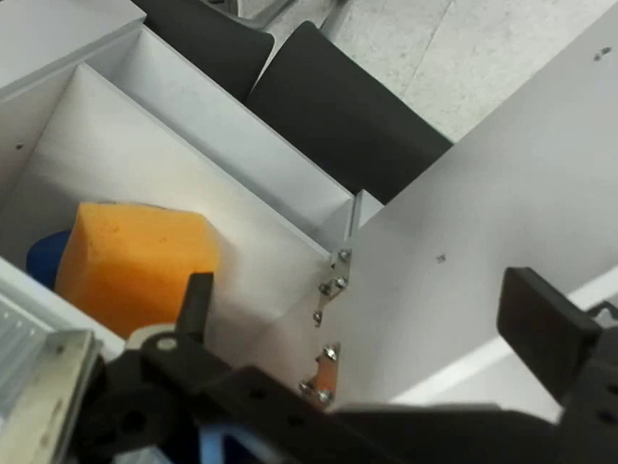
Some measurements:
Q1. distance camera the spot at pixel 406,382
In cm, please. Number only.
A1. 22.2

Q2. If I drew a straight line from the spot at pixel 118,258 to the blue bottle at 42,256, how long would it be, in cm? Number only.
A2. 12.4

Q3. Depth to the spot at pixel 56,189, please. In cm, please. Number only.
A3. 41.1

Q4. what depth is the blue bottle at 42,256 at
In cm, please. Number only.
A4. 41.3

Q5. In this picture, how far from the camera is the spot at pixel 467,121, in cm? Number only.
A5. 100.0

